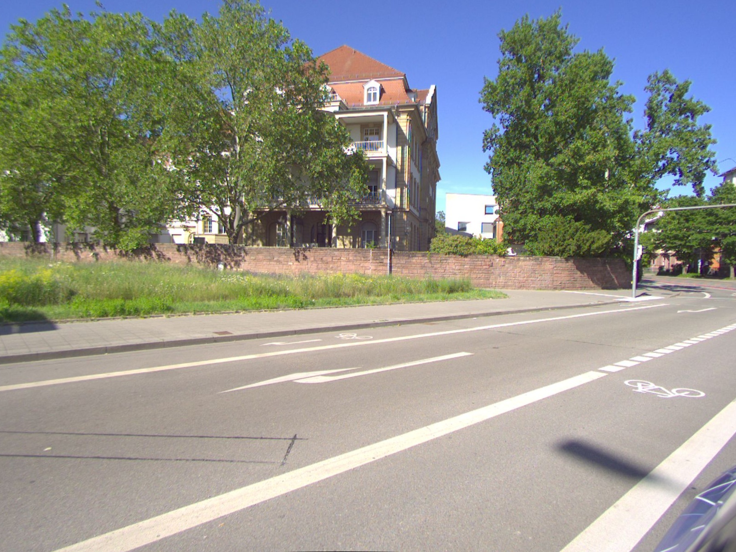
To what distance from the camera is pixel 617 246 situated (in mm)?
41657

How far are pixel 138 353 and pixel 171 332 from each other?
1.44 m

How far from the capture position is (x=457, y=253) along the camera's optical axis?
30392mm

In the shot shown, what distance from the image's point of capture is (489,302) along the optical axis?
18.9m

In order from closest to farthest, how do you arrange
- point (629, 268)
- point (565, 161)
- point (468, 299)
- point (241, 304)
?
point (241, 304)
point (468, 299)
point (565, 161)
point (629, 268)

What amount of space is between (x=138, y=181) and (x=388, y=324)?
75.0ft

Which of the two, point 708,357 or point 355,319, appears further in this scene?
point 355,319

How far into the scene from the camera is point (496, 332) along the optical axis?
11549 mm

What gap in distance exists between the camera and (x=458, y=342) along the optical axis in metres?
9.80

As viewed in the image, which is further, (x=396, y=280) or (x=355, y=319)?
(x=396, y=280)

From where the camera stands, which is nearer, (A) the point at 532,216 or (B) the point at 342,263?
(B) the point at 342,263

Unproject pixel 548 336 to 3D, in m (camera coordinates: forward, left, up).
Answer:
(10.99, -4.23, -1.36)

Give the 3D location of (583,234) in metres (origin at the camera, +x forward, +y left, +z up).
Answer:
(31.64, -14.47, 2.70)

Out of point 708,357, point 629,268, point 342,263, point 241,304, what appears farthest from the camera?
point 629,268

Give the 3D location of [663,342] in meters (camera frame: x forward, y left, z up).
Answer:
(10.43, -6.48, -1.40)

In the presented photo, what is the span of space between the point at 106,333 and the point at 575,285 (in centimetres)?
3173

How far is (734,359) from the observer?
27.4ft

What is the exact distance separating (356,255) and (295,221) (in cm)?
1361

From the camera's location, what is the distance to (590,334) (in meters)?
11.4

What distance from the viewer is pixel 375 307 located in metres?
15.3

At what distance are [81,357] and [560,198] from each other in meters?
32.1

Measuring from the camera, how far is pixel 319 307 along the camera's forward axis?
14411 millimetres

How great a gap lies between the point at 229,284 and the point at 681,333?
12.8 meters
